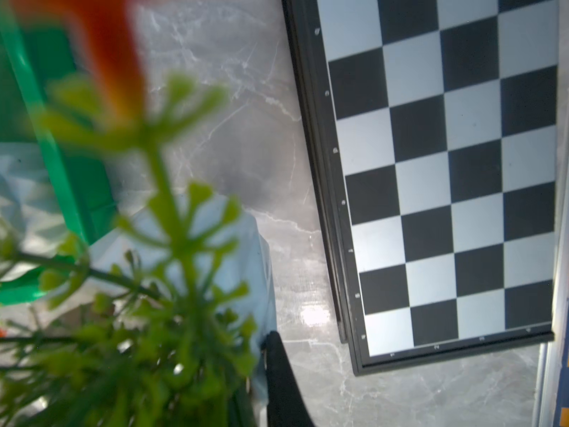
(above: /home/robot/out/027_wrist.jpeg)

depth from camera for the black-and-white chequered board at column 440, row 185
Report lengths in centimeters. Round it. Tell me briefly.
Estimated at 18 cm.
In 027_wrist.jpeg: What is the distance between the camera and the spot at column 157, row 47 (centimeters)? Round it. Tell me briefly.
About 18 cm.
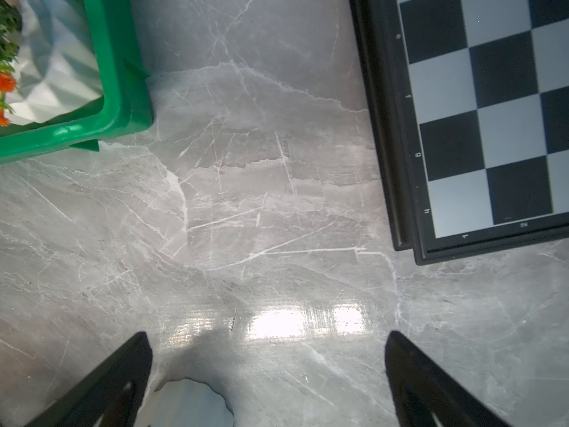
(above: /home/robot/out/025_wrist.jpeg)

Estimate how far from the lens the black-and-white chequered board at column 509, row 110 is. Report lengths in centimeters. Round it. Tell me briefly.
It's about 16 cm away.
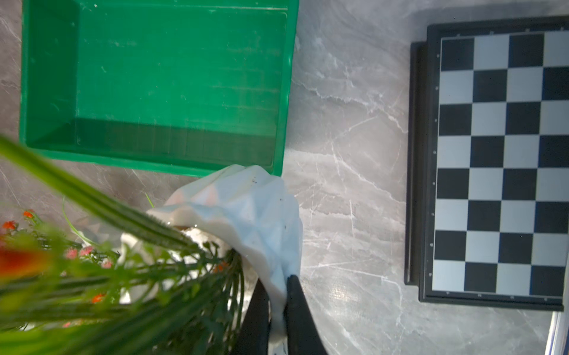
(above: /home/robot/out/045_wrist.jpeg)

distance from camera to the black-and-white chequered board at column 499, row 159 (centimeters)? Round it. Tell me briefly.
Roughly 23 cm.
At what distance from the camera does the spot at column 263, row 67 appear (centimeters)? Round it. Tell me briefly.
About 30 cm.
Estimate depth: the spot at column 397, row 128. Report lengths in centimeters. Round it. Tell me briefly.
Around 28 cm.
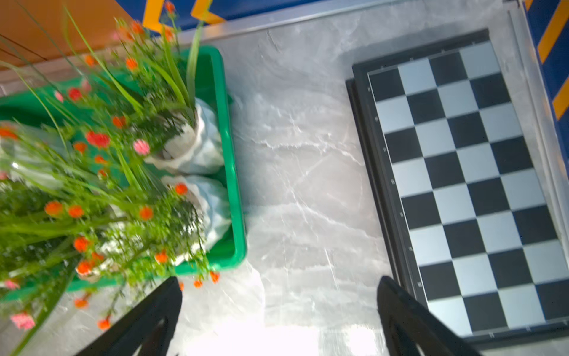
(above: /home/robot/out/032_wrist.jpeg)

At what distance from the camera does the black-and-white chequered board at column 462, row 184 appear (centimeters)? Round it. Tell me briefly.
It's roughly 22 cm from the lens.
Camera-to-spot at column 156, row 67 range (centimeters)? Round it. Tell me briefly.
About 16 cm.
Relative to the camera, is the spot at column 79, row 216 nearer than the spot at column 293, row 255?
Yes
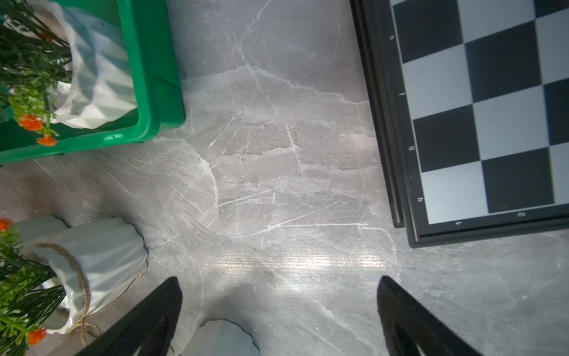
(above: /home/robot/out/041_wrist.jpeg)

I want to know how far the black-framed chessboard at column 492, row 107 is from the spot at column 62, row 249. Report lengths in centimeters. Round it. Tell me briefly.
About 37 cm apart.
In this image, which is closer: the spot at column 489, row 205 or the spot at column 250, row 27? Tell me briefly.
That's the spot at column 489, row 205.
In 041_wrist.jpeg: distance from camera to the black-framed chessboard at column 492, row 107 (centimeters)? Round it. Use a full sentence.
The black-framed chessboard at column 492, row 107 sits about 13 cm away.
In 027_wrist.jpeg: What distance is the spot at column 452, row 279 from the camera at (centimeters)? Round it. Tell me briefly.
Estimated at 20 cm.
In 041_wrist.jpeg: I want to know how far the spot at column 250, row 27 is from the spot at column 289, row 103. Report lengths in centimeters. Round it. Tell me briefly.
About 8 cm apart.
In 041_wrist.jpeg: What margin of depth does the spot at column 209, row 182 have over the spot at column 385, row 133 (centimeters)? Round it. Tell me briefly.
5 cm behind.
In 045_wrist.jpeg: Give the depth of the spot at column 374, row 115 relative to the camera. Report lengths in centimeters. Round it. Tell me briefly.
About 28 cm from the camera.
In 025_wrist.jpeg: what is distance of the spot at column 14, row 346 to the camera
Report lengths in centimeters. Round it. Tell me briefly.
Depth: 23 cm.
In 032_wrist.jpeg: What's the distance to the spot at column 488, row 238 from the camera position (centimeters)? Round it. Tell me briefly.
Roughly 21 cm.
